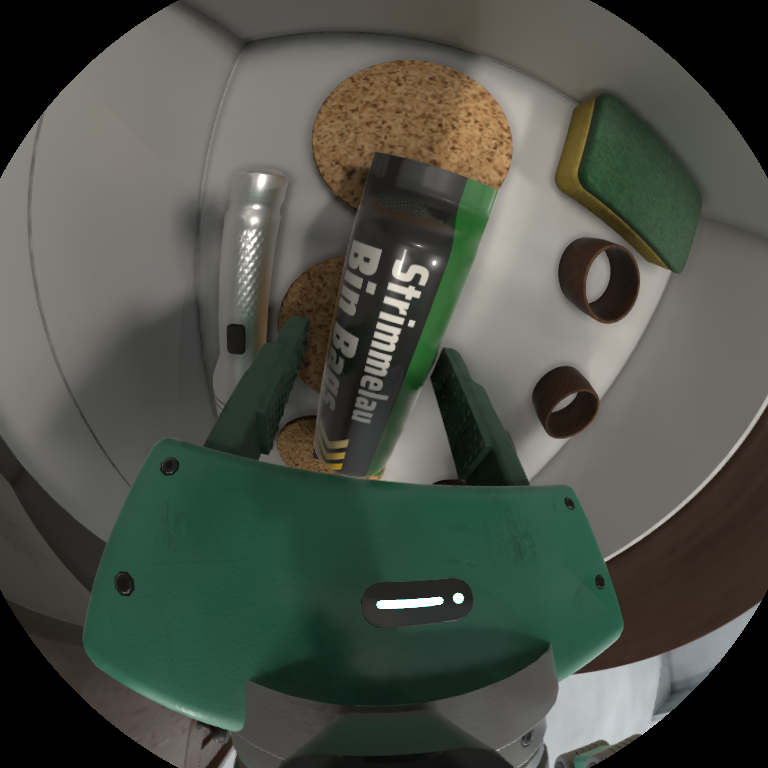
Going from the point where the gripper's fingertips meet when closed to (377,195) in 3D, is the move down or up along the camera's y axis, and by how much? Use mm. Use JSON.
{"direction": "up", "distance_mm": 50}

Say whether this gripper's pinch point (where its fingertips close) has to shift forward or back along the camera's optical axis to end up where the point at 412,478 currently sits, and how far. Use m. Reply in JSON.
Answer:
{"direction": "forward", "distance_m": 0.091}

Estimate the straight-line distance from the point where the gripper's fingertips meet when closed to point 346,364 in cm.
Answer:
4.4

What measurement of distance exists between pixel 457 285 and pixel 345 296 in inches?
1.62

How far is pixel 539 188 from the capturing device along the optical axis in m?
0.094

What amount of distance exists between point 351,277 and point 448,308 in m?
0.037

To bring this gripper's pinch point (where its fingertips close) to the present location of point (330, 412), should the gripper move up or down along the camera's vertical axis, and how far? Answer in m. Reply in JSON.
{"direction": "down", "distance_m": 0.035}

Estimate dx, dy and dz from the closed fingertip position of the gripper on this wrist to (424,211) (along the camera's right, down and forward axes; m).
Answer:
(0.020, -0.041, -0.064)

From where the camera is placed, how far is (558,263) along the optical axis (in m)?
0.116

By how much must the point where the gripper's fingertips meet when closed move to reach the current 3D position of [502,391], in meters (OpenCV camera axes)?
(0.088, 0.027, 0.025)

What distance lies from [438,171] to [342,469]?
0.152 meters

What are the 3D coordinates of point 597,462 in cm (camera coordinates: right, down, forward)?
(16.5, 6.1, 15.0)

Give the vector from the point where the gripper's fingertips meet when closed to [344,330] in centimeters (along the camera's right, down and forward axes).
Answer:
(-0.9, 0.2, -4.6)

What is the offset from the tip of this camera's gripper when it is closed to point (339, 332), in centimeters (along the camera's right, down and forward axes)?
(-1.2, 0.2, -4.3)

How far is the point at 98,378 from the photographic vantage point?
7.5 centimetres

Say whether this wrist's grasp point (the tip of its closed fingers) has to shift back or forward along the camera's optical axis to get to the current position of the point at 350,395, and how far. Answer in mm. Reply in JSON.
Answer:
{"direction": "back", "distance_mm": 35}

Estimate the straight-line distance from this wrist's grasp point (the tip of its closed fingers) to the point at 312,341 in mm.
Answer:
40

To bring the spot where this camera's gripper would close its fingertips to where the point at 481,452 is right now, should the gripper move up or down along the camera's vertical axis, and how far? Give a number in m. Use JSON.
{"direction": "down", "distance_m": 0.046}

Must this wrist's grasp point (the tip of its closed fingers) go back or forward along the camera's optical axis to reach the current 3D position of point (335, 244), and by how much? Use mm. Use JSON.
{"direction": "back", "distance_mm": 19}

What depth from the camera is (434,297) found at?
84 mm
